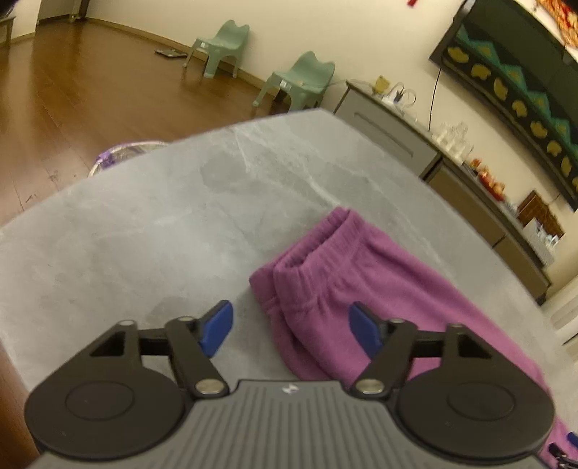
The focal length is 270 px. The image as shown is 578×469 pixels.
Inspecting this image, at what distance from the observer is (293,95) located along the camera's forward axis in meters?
1.40

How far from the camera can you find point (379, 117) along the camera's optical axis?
1.26 meters

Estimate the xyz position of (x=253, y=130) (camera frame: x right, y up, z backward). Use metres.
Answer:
(-0.054, 0.159, -0.350)

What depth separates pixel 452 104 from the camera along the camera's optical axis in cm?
125.8

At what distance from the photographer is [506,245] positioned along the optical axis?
1178mm

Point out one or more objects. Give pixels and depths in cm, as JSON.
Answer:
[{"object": "grey table", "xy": [173, 231], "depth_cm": 19.7}]

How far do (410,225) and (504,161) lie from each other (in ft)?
5.03

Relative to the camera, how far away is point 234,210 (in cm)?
23.9

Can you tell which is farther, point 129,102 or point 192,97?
point 192,97

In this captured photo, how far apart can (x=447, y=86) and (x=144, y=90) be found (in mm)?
1785

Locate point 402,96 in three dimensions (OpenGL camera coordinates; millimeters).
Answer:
(662, 892, -1337)

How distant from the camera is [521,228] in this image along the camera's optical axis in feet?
3.89

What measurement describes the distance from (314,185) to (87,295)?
271mm

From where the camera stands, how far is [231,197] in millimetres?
248

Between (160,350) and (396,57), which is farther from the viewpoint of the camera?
(396,57)

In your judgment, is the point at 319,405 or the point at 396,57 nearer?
the point at 319,405

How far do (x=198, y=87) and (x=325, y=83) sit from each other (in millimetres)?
802

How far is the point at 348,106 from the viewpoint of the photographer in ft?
4.29
